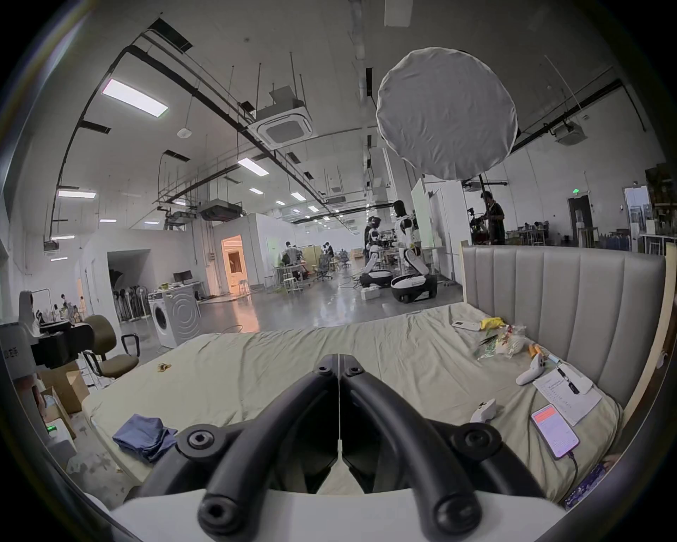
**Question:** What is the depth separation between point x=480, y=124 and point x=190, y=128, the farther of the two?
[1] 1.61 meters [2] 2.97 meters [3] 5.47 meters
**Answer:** [2]

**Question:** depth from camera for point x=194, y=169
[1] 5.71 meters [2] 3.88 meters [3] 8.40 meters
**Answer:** [1]

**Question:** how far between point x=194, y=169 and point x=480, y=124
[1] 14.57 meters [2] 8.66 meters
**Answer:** [2]

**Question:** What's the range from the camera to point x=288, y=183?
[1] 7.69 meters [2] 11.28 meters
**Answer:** [1]

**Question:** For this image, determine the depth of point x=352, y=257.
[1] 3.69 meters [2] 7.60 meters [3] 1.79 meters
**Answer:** [2]

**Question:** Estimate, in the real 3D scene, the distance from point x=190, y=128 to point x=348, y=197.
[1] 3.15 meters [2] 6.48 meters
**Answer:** [2]

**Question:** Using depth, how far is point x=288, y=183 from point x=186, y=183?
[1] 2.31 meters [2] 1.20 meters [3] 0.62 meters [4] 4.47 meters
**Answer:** [4]

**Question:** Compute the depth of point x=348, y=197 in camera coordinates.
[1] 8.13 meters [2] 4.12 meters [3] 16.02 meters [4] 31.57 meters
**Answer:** [1]

